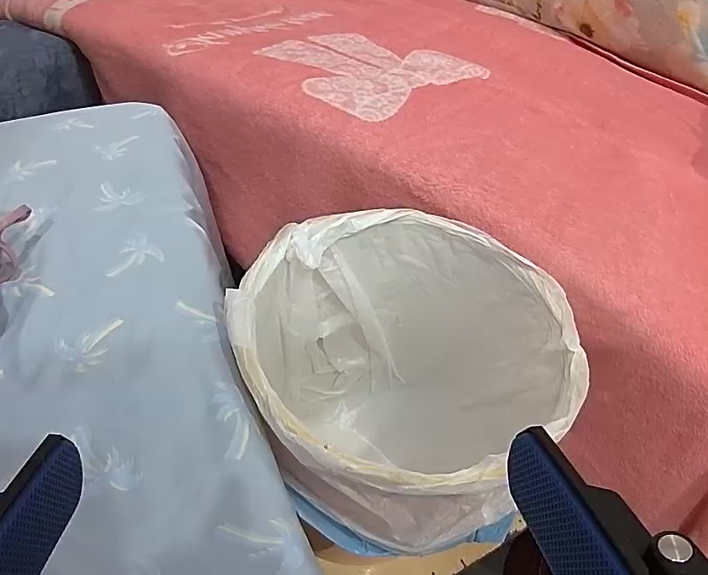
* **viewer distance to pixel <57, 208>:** 40.4 cm
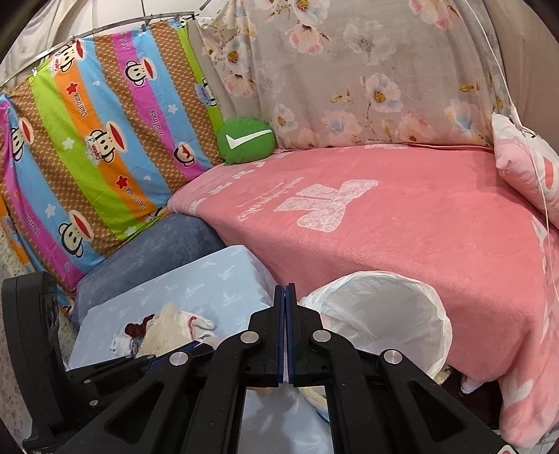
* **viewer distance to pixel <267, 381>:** 6.4 cm
